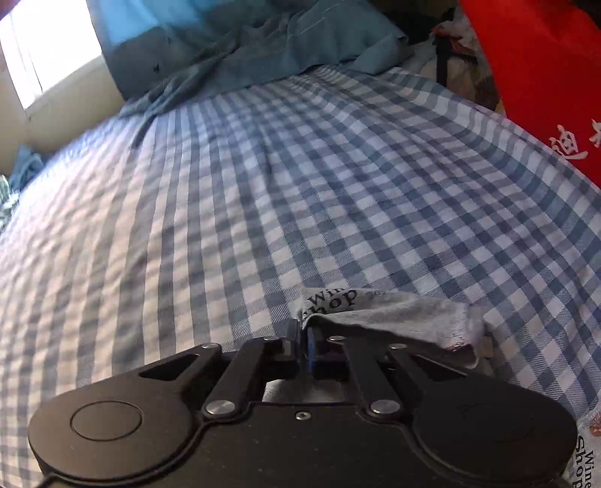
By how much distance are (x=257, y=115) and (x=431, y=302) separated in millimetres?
428

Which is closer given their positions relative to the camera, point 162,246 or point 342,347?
point 342,347

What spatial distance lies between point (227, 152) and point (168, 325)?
25.7 cm

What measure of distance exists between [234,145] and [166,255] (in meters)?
0.205

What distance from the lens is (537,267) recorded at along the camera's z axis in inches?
6.95

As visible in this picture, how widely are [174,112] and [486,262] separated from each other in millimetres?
714

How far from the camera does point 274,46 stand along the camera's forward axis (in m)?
0.685

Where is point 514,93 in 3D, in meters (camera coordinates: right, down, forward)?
(0.267, -0.210, 0.234)

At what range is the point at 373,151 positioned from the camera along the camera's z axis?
0.999 ft

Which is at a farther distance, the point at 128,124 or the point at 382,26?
the point at 128,124

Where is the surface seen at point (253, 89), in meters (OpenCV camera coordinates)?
(-0.119, -0.397, 0.564)

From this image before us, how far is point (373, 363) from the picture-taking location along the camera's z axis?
0.075m

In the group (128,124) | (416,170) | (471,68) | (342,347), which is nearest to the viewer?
(342,347)

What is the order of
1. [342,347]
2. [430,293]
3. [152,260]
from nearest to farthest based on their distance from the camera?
1. [342,347]
2. [430,293]
3. [152,260]

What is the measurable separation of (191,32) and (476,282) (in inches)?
45.40

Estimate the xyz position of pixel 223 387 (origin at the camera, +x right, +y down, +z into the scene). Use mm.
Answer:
(-21, 33, 65)

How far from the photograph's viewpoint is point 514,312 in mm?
159

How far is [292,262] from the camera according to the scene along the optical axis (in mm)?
219

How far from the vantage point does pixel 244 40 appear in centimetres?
74.4

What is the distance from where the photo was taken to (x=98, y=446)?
35mm

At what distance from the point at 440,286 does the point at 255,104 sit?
1.556 feet

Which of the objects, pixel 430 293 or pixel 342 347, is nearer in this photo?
pixel 342 347

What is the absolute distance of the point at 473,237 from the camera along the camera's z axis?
0.208 metres
